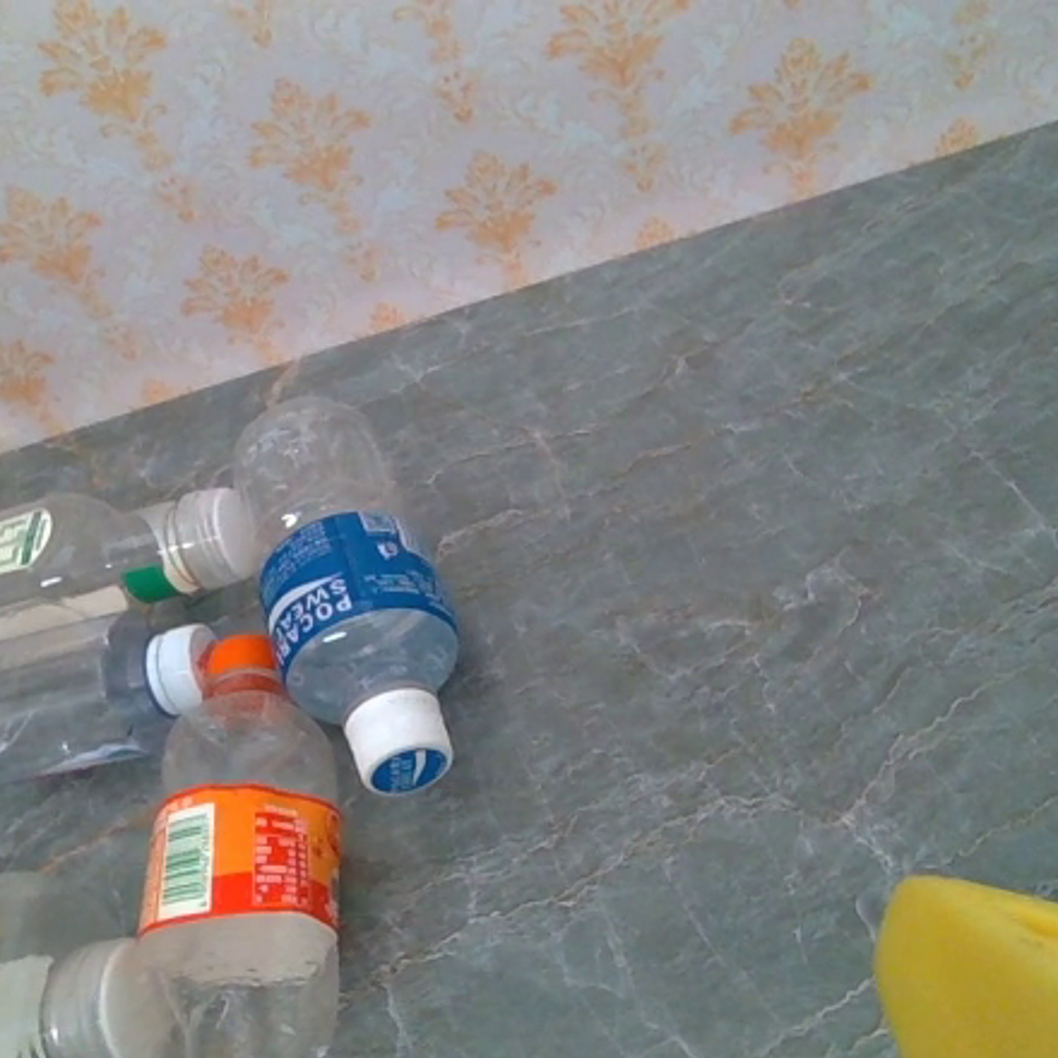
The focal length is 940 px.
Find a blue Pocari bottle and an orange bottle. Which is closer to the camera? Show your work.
Blue Pocari bottle: at (361, 626), depth ~ 29.9 cm
Orange bottle: at (241, 893), depth ~ 26.0 cm
Compare the depths: 26.0 < 29.9
Answer: orange bottle
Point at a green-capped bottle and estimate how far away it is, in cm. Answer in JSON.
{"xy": [25, 561], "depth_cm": 37.9}
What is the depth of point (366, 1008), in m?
0.285
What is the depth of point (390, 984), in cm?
28.7
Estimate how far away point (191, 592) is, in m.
0.415
